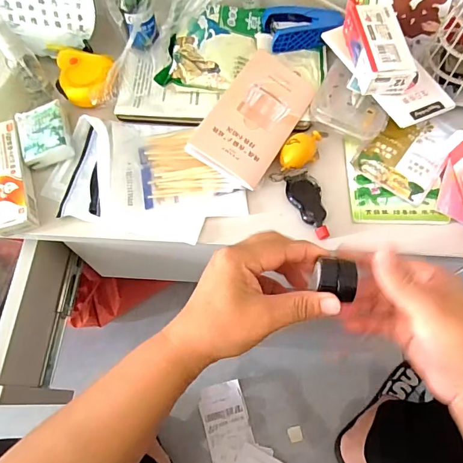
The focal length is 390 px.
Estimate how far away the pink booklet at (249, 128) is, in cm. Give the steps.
Edges: (283, 62), (214, 169)
True span ≈ 14.5 cm
Apparent span = √((283 - 214)² + (169 - 62)²) = 127 px
Depth = focal length × true span / apparent span = 390 × 14.5 / 127 = 44.5 cm
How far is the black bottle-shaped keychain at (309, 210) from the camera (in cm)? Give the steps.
Edges: (302, 172), (319, 239)
True span ≈ 7.6 cm
Apparent span = √((319 - 302)² + (239 - 172)²) = 69 px
Depth = focal length × true span / apparent span = 390 × 7.6 / 69 = 43.0 cm
